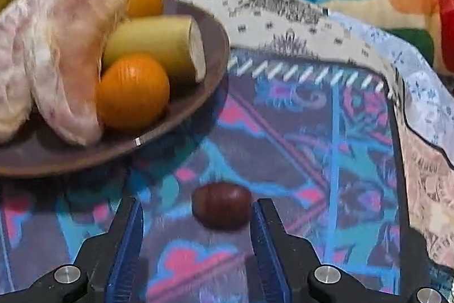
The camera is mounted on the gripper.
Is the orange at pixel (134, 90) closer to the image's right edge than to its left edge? no
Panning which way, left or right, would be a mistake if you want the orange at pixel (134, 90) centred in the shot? right
